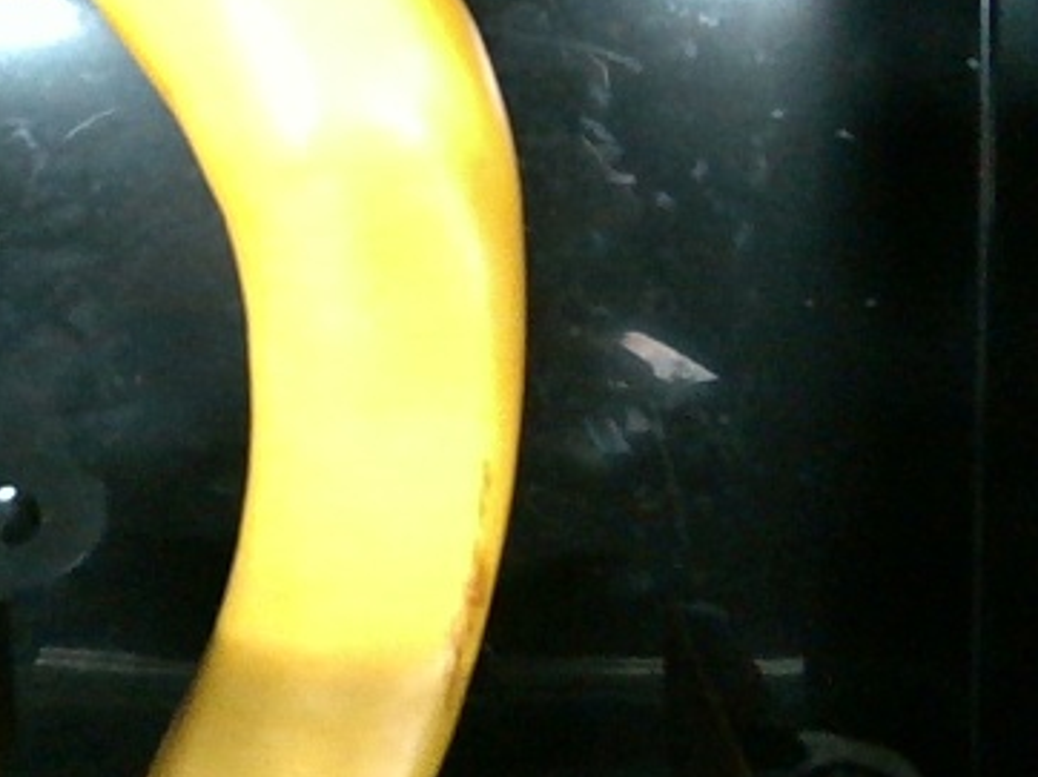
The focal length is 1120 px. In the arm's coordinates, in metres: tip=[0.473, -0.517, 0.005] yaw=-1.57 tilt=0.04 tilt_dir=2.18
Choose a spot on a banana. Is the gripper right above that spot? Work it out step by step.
Banana: pixel (342, 382)
Spot straight below the gripper: (338, 670)
Error right in the picture ≈ 0.005 m
Error up in the picture ≈ 0.052 m
Picture right, in the arm's axes = (cos(yaw), sin(yaw)) = (cos(-1.57), sin(-1.57)) = (0.001, -1.000)
Picture up, in the arm's axes = (-sin(yaw), cos(yaw)) = (1.000, 0.001)
Move = error right × picture right + error up × picture up = 0.005 × (0.001, -1.000) + 0.052 × (1.000, 0.001) = (0.052, -0.005) m
New position = tip + move = (0.473, -0.517) + (0.052, -0.005) = (0.525, -0.522) m
Distance to move = √(0.052² + (-0.005)²) = 0.052 m
Lined up (within 0.02 m)? 0.052 ≥ 0.02, so no
